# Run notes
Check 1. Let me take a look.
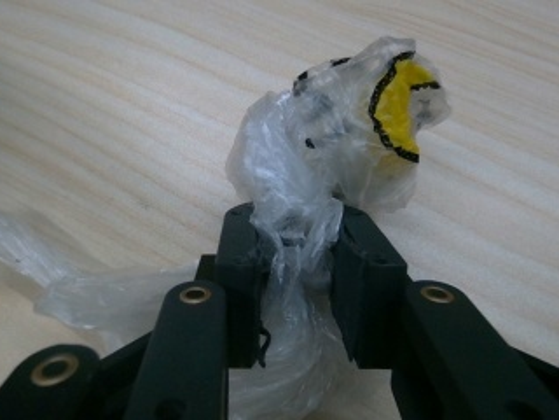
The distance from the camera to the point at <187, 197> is 12.2 centimeters.
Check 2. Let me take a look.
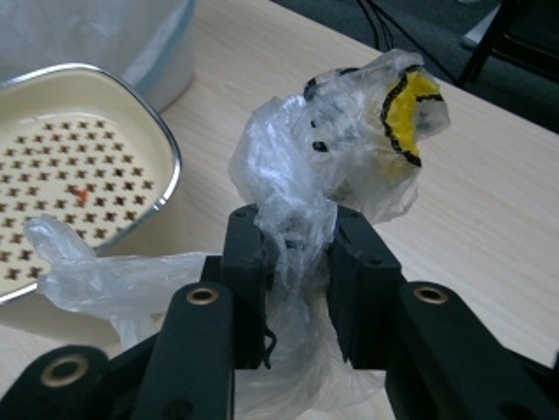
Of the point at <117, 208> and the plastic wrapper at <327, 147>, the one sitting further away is the point at <117, 208>.
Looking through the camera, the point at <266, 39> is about 47.4 centimeters away.
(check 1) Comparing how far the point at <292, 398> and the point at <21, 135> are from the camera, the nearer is the point at <292, 398>.
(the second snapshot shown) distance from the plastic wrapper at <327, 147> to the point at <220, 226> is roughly 23.1 centimeters
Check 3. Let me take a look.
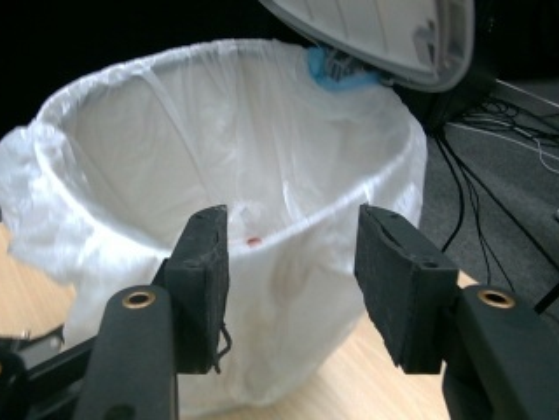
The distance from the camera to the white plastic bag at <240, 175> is 37.7 centimeters.
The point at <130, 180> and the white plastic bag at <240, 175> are 11.0 centimeters apart.
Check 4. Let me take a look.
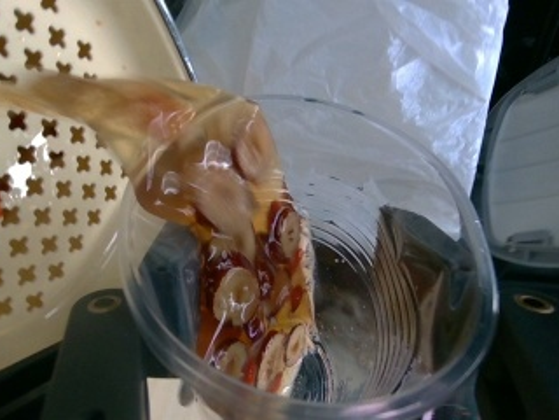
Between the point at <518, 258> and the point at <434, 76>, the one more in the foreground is the point at <434, 76>.
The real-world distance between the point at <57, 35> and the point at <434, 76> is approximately 15.9 centimeters.
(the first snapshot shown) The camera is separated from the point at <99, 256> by 11.3 centimeters.
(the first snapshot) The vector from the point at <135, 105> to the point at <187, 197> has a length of 4.3 centimeters.
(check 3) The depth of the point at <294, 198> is 35.8 centimeters.
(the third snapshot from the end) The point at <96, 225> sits 20.5 centimeters from the camera.
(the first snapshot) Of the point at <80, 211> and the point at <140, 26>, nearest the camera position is the point at <80, 211>.
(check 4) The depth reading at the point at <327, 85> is 20.1 centimeters.
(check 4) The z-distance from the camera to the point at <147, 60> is 14.8 centimeters.
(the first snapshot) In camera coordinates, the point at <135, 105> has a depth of 13.6 centimeters.
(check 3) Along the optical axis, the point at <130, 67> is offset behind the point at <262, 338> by 3.7 centimeters.
